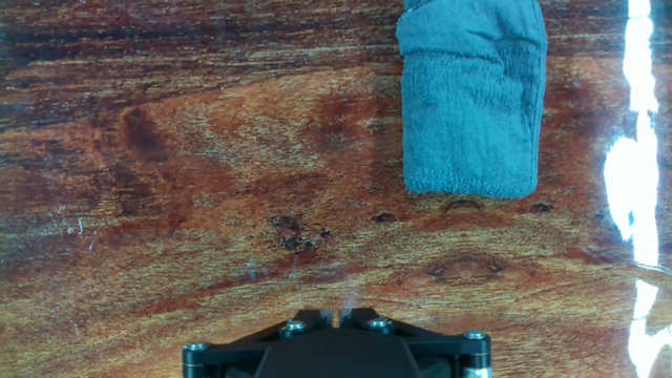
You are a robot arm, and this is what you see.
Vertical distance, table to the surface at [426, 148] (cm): 4.0
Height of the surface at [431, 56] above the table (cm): 4.8
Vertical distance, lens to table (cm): 44.3
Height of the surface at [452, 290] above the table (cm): 0.0
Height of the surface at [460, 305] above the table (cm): 0.0
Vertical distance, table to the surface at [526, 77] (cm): 3.3
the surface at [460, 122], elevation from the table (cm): 4.5
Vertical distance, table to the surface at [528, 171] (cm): 2.3
